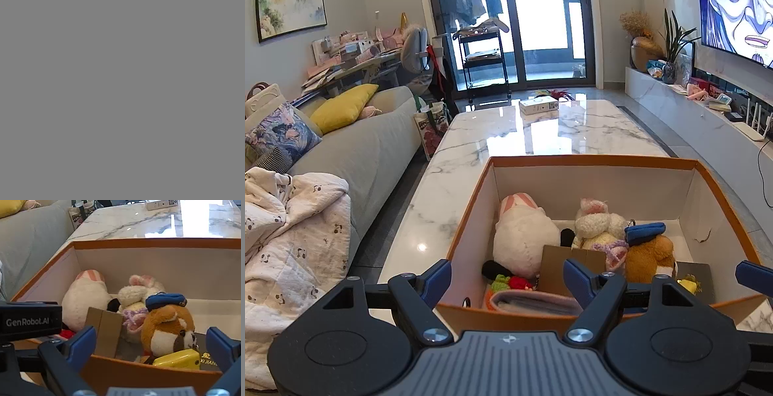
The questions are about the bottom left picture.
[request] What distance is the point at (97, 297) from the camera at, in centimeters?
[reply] Looks like 33.1 centimeters.
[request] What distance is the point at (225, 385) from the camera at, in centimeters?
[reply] Looks like 6.1 centimeters.
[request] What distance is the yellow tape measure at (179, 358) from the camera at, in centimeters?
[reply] Looks like 20.5 centimeters.
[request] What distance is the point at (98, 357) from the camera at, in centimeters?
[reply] Looks like 18.1 centimeters.
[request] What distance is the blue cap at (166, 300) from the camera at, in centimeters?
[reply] Looks like 24.7 centimeters.
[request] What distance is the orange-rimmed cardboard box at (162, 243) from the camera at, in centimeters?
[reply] Looks like 33.4 centimeters.
